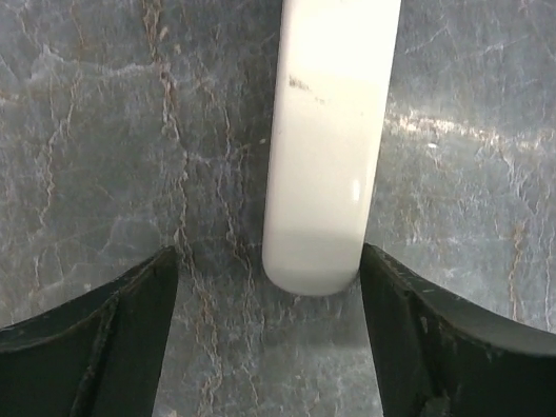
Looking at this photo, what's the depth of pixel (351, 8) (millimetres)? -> 96
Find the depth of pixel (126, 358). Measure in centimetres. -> 9.8
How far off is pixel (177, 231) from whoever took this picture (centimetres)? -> 15.2
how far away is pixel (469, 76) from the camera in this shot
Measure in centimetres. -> 14.5
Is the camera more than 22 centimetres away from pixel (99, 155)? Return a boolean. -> false
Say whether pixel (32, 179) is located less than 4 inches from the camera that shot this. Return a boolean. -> false
